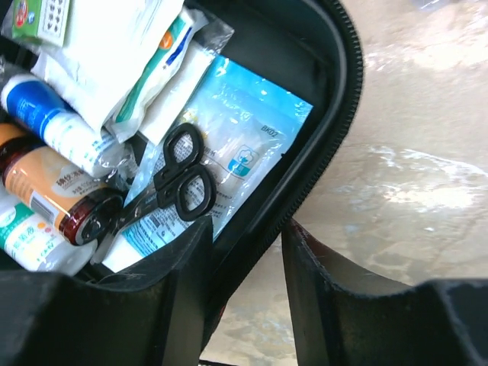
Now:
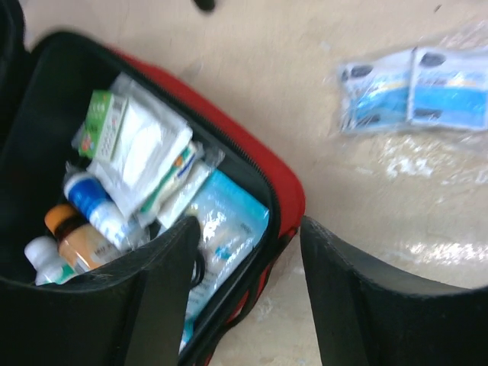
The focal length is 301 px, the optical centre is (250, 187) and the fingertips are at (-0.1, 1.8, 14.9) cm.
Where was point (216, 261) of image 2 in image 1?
[231, 180]
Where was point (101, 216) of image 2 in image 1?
[61, 132]
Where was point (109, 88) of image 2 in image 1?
out of view
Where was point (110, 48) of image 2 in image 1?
out of view
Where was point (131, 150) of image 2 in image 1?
[94, 25]
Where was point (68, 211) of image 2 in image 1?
[12, 131]
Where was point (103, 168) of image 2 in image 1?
[55, 61]
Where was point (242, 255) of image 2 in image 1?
[267, 166]
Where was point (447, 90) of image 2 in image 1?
out of view
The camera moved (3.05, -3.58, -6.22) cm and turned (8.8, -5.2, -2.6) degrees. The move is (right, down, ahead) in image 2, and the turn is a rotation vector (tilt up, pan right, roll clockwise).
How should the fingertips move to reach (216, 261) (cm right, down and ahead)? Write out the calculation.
In image 1: (231, 180)
Lens distortion: small
Corrected for the turn = (231, 180) rotated by (-8.8, 5.2, 2.6) degrees = (258, 226)
Disparity in x = 258 − 216 = 42 px
Pixels from centre = 258 − 250 = 8 px
Depth = (focal length × move right − pixels from centre × move ahead) ÷ disparity = (301 × 3.05 − 8 × (-6.22)) ÷ 42 = (918.05 − (-49.76)) ÷ 42 = 967.81 ÷ 42 = 23.0 cm
Right of the camera = (x − centre x) × depth ÷ focal length = (216 − 250) × 23.0 ÷ 301 = -2.6 cm
Down from the camera = (y − centre y) × depth ÷ focal length = (261 − 187) × 23.0 ÷ 301 = 5.7 cm
From the fingertips = (right, down, depth) − fingertips = (-2.6, 5.7, 23.0) − (-0.1, 1.8, 14.9) = (-2.5, 3.9, 8.1) cm
Between the fingers? no
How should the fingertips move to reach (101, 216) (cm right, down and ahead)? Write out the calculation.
In image 1: (61, 132)
Lens distortion: small
Corrected for the turn = (61, 132) rotated by (-8.8, 5.2, 2.6) degrees = (101, 173)
Disparity in y = 173 − 216 = -43 px
Pixels from centre = 173 − 187 = -14 px
Depth = (focal length × move down − pixels from centre × move ahead) ÷ disparity = (301 × (-3.58) − (-14) × (-6.22)) ÷ (-43) = (-1077.58 − 87.08) ÷ (-43) = -1164.66 ÷ (-43) = 27.1 cm
Right of the camera = (x − centre x) × depth ÷ focal length = (101 − 250) × 27.1 ÷ 301 = -13.4 cm
Down from the camera = (y − centre y) × depth ÷ focal length = (216 − 187) × 27.1 ÷ 301 = 2.6 cm
From the fingertips = (right, down, depth) − fingertips = (-13.4, 2.6, 27.1) − (-0.1, 1.8, 14.9) = (-13.3, 0.8, 12.2) cm
Between the fingers? no
